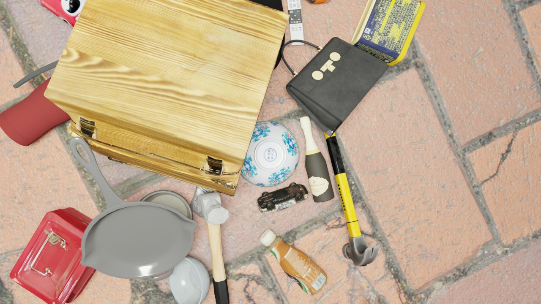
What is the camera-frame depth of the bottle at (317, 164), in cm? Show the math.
Opposite edges: (303, 116), (324, 201)
Actual size across the line of sight ≈ 18.8 cm
Apparent size = √((324 − 303)² + (201 − 116)²) = 88 px
Focal length ≈ 390 px
Depth = focal length × actual size ÷ apparent size = 390 × 18.8 ÷ 88 = 83.3 cm
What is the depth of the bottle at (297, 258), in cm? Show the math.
Opposite edges: (263, 232), (321, 288)
Actual size across the line of sight ≈ 17.3 cm
Apparent size = √((321 − 263)² + (288 − 232)²) = 81 px
Depth = focal length × actual size ÷ apparent size = 390 × 17.3 ÷ 81 = 83.3 cm
